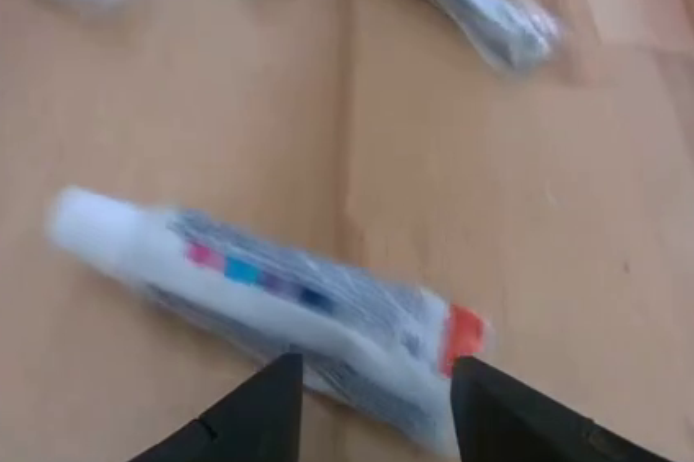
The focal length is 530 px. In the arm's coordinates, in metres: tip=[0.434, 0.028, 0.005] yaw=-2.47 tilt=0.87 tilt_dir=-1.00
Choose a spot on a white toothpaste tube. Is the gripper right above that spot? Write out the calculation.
White toothpaste tube: at (261, 297)
Where the gripper would land: (389, 376)
Error right in the picture ~ -0.027 m
Error up in the picture ~ 0.014 m
Picture right, in the arm's axes = (cos(yaw), sin(yaw)) = (cos(-2.47), sin(-2.47)) = (-0.783, -0.622)
Picture up, in the arm's axes = (-sin(yaw), cos(yaw)) = (0.622, -0.783)
Move = error right * picture right + error up * picture up = -0.027 * (-0.783, -0.622) + 0.014 * (0.622, -0.783) = (0.030, 0.006) m
Target = tip + move = (0.434, 0.028) + (0.030, 0.006) = (0.464, 0.034) m
Distance to move = sqrt(0.030**2 + 0.006**2) = 0.031 m
Lined up (within 0.02 m)? 0.031 >= 0.02, so no
